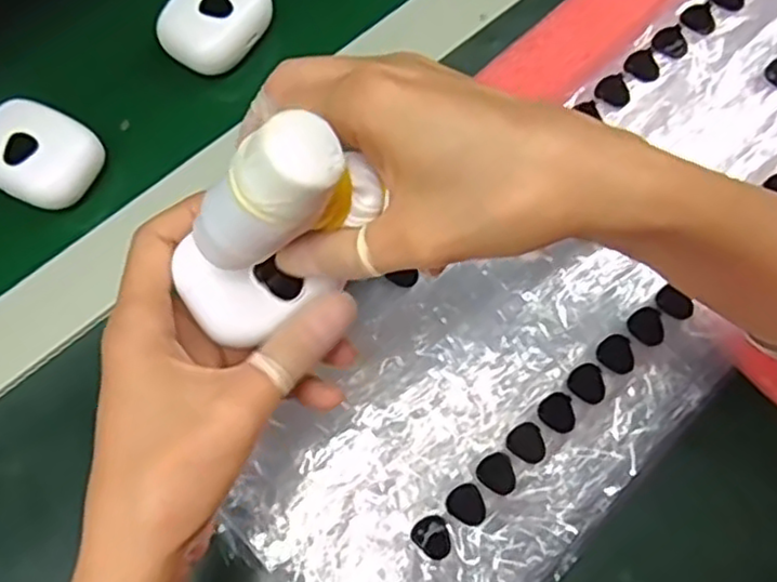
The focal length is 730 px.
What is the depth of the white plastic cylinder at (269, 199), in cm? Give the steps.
Edge pixels: (322, 118), (218, 267)
Physical span ≈ 5.1 cm
Apparent span = √((322 - 218)² + (267 - 118)²) = 182 px
Distance = focal length · physical span / apparent span = 730 · 5.1 / 182 = 20.5 cm
